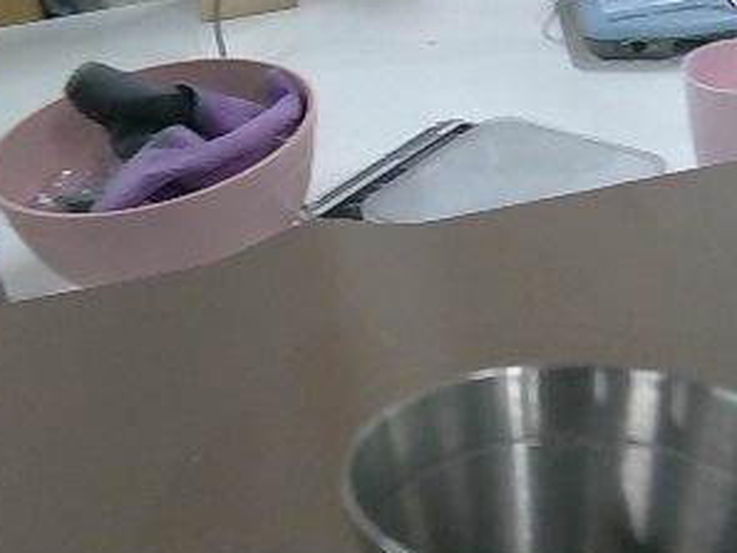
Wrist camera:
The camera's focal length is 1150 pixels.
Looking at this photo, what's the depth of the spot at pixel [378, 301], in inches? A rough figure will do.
20
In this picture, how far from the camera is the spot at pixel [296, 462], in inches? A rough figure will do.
17
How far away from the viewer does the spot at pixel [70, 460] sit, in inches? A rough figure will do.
18
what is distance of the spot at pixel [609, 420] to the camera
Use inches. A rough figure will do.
8
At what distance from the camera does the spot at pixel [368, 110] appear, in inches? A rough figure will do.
35
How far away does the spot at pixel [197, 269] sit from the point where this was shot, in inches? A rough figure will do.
22
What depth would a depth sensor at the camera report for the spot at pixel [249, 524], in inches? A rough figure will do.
16
